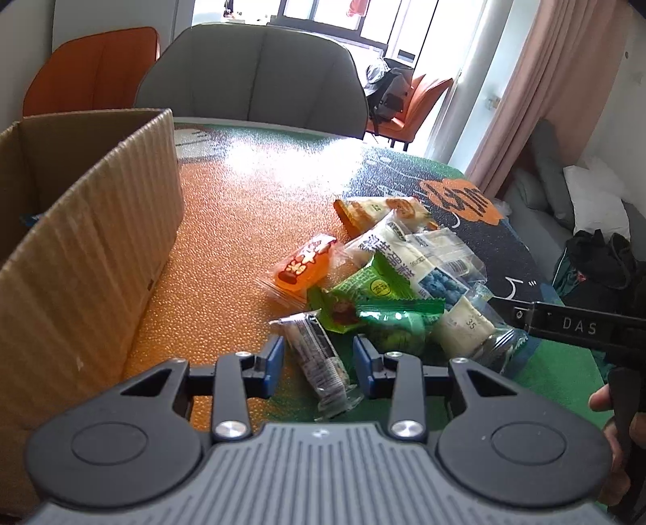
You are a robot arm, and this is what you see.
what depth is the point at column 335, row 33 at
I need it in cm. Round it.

The point at column 335, row 33 sits about 228 centimeters away.

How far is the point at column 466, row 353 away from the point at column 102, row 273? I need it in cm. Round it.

Close to 20 centimeters.

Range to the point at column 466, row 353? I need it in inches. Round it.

Roughly 7 inches.

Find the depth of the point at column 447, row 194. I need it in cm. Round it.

39 centimeters.

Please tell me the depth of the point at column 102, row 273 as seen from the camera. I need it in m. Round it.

I'd say 0.10 meters.

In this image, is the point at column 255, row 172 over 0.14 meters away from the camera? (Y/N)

Y.

